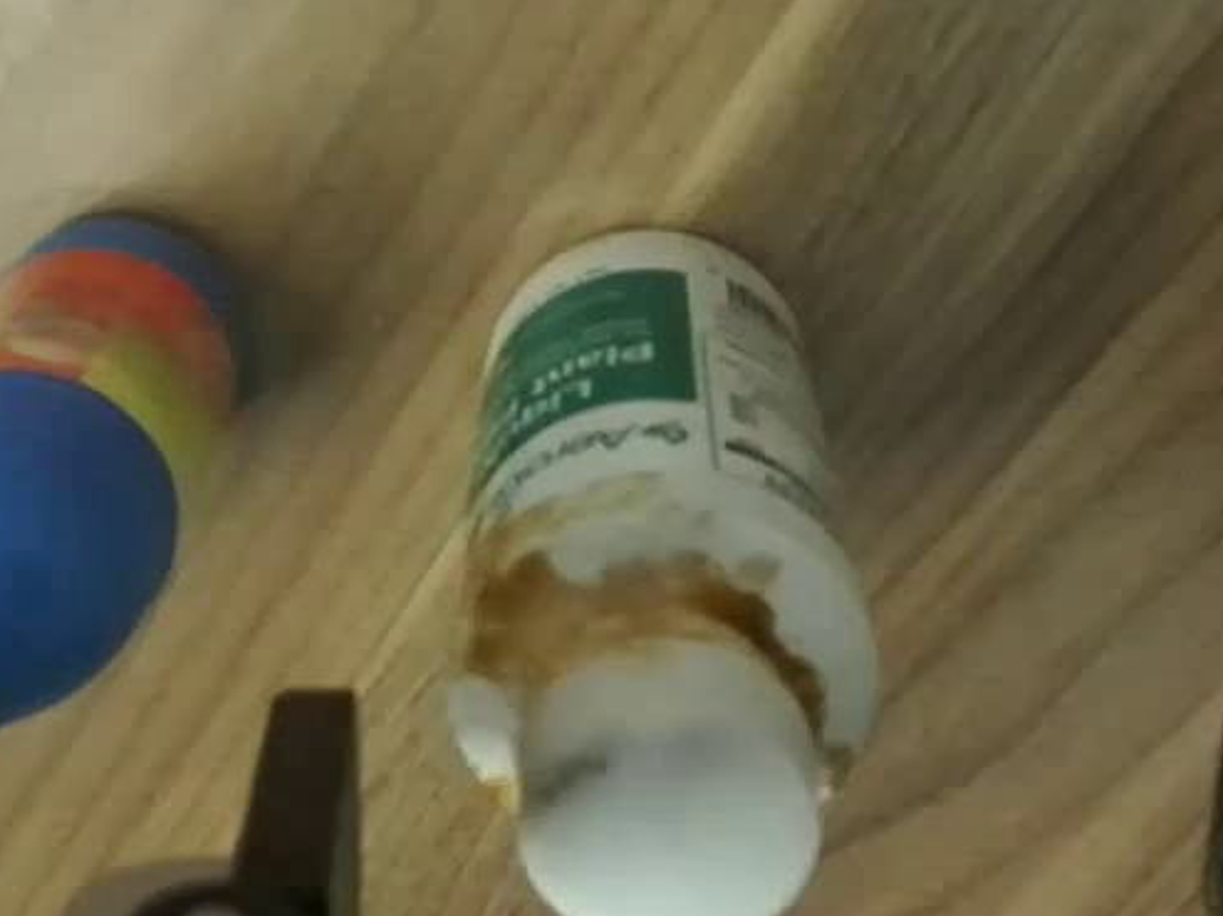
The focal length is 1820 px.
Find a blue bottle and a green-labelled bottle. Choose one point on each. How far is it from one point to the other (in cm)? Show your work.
Blue bottle: at (6, 550), depth ≈ 17.0 cm
Green-labelled bottle: at (667, 573), depth ≈ 16.6 cm
Offset in the image plane ≈ 6.1 cm
Depth offset = 17.0 − 16.6 = 0.4 cm
Straight-line distance = √(offset in the image plane² + depth offset²) = √(6.1² + 0.4²) = 6.1 cm
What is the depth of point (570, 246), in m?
0.233
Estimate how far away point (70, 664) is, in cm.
17.7
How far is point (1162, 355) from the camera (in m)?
0.235
